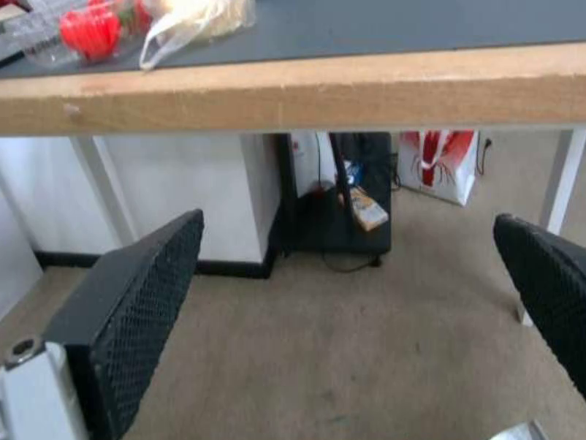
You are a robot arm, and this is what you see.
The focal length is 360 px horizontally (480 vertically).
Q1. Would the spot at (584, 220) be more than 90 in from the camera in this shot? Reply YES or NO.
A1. NO

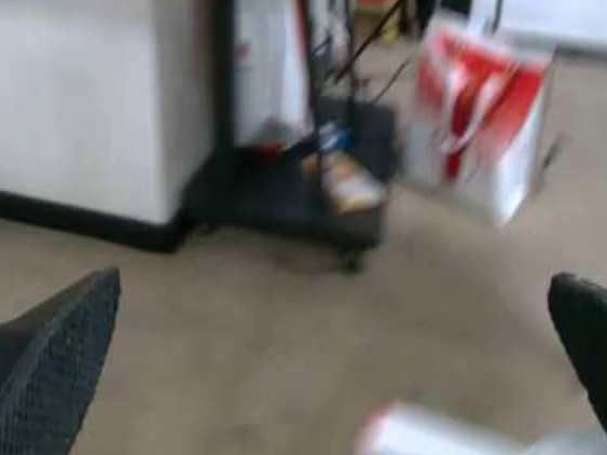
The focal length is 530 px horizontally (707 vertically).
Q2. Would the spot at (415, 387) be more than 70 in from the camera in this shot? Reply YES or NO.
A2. NO

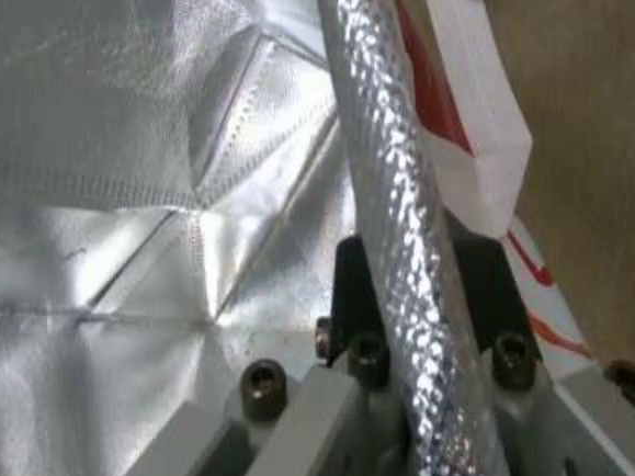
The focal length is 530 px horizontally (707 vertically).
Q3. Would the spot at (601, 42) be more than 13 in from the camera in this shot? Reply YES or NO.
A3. YES

